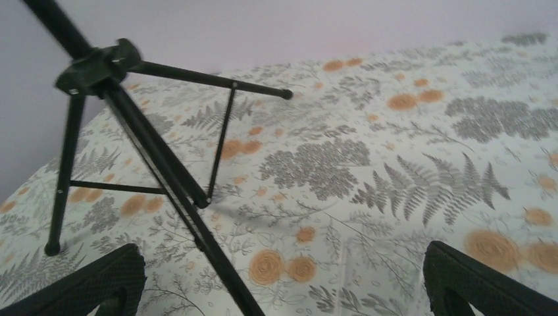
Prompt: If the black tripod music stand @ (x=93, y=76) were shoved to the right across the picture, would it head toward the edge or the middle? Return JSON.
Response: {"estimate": "the middle"}

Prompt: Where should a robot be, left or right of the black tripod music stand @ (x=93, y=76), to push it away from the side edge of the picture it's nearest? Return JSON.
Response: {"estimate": "left"}

